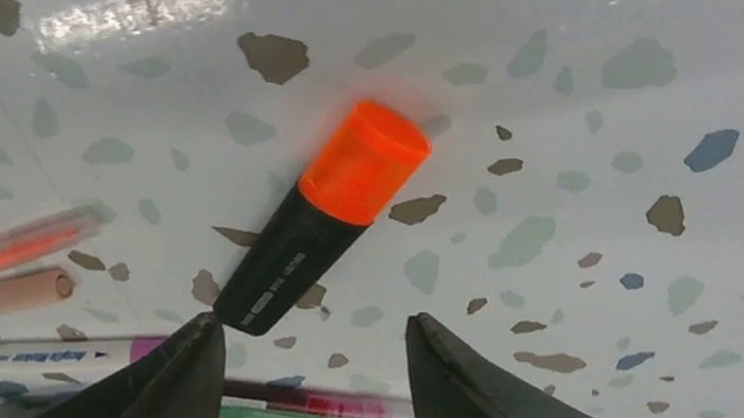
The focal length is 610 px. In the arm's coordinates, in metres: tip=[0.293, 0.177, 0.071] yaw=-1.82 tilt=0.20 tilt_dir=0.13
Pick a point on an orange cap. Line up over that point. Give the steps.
Orange cap: pixel (378, 146)
Where the gripper would land: (326, 215)
Offset right in the image ≈ 0.013 m
Offset up in the image ≈ 0.024 m
Image right, in the arm's axes = (cos(yaw), sin(yaw)) = (cos(-1.82), sin(-1.82)) = (-0.247, -0.969)
Image up, in the arm's axes = (-sin(yaw), cos(yaw)) = (0.969, -0.247)
Move = offset right · image right + offset up · image up = 0.013 · (-0.247, -0.969) + 0.024 · (0.969, -0.247) = (0.020, -0.019) m
Goal = tip + move = (0.293, 0.177) + (0.020, -0.019) = (0.313, 0.158) m
Distance to move = √(0.020² + (-0.019)²) = 0.028 m
Lined up before moving (within 0.02 m)? 0.028 ≥ 0.02, so no
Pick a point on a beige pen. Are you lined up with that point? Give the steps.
Beige pen: pixel (30, 291)
Where the gripper would land: (326, 215)
Offset right in the image ≈ -0.114 m
Offset up in the image ≈ -0.051 m
Image right, in the arm's axes = (cos(yaw), sin(yaw)) = (cos(-1.82), sin(-1.82)) = (-0.247, -0.969)
Image up, in the arm's axes = (-sin(yaw), cos(yaw)) = (0.969, -0.247)
Move = offset right · image right + offset up · image up = -0.114 · (-0.247, -0.969) + (-0.051) · (0.969, -0.247) = (-0.021, 0.123) m
Goal = tip + move = (0.293, 0.177) + (-0.021, 0.123) = (0.272, 0.300) m
Distance to move = √((-0.021)² + 0.123²) = 0.125 m
Lined up (within 0.02 m)? 0.125 ≥ 0.02, so no
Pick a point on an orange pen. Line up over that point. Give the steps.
Orange pen: pixel (44, 236)
Where the gripper would land: (326, 215)
Offset right in the image ≈ -0.100 m
Offset up in the image ≈ -0.023 m
Image right, in the arm's axes = (cos(yaw), sin(yaw)) = (cos(-1.82), sin(-1.82)) = (-0.247, -0.969)
Image up, in the arm's axes = (-sin(yaw), cos(yaw)) = (0.969, -0.247)
Move = offset right · image right + offset up · image up = -0.100 · (-0.247, -0.969) + (-0.023) · (0.969, -0.247) = (0.002, 0.103) m
Goal = tip + move = (0.293, 0.177) + (0.002, 0.103) = (0.295, 0.280) m
Distance to move = √(0.002² + 0.103²) = 0.103 m
Lined up before moving (within 0.02 m)? 0.103 ≥ 0.02, so no
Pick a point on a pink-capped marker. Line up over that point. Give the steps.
Pink-capped marker: pixel (109, 356)
Where the gripper would land: (326, 215)
Offset right in the image ≈ -0.093 m
Offset up in the image ≈ -0.090 m
Image right, in the arm's axes = (cos(yaw), sin(yaw)) = (cos(-1.82), sin(-1.82)) = (-0.247, -0.969)
Image up, in the arm's axes = (-sin(yaw), cos(yaw)) = (0.969, -0.247)
Move = offset right · image right + offset up · image up = -0.093 · (-0.247, -0.969) + (-0.090) · (0.969, -0.247) = (-0.064, 0.112) m
Goal = tip + move = (0.293, 0.177) + (-0.064, 0.112) = (0.229, 0.289) m
Distance to move = √((-0.064)² + 0.112²) = 0.129 m
Lined up before moving (within 0.02 m)? 0.129 ≥ 0.02, so no
